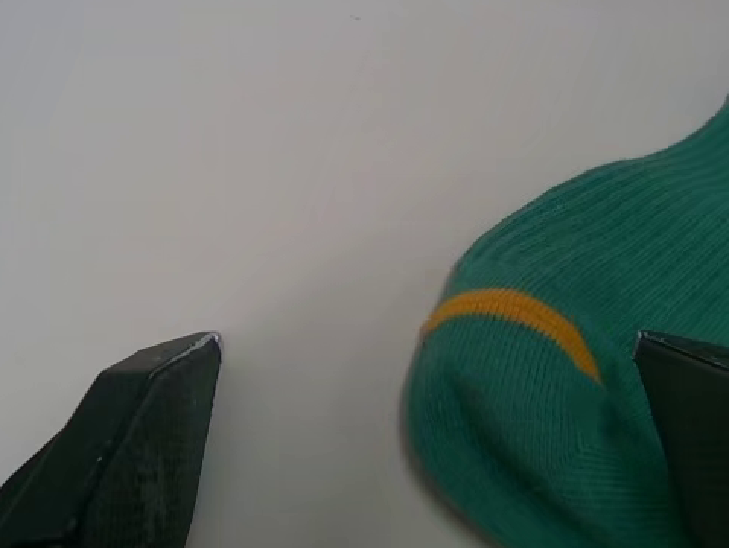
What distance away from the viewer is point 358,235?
0.124m

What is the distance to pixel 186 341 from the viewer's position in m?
0.085

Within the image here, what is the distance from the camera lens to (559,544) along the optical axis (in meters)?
0.077

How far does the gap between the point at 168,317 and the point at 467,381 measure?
55 millimetres

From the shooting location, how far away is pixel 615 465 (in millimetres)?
81

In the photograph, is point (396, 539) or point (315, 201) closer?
point (396, 539)

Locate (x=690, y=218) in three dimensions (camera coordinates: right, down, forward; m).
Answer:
(0.063, -0.011, 0.116)

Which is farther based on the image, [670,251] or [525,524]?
[670,251]

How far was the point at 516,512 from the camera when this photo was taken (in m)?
0.078

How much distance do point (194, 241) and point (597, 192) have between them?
0.086 m

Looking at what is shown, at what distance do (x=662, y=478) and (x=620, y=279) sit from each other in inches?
1.46

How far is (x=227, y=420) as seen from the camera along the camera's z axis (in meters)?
0.096

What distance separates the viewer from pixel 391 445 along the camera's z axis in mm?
98

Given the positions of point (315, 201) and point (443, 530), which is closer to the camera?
point (443, 530)

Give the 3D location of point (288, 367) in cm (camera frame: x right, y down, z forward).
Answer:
(-1.3, 1.6, 10.3)

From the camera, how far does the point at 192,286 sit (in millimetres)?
112

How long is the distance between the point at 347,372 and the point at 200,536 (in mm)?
35

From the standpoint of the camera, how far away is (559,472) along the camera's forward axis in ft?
0.253

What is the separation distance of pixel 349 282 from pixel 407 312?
0.041 feet

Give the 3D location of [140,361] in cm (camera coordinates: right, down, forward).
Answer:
(-2.8, 1.1, 7.6)
